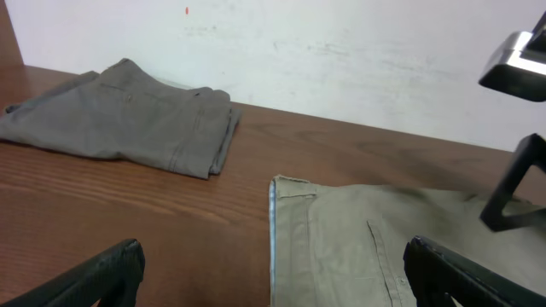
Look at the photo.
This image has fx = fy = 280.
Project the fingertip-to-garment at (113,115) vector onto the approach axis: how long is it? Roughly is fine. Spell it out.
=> Three hundred thirty-four millimetres.
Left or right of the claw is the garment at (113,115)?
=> Left.
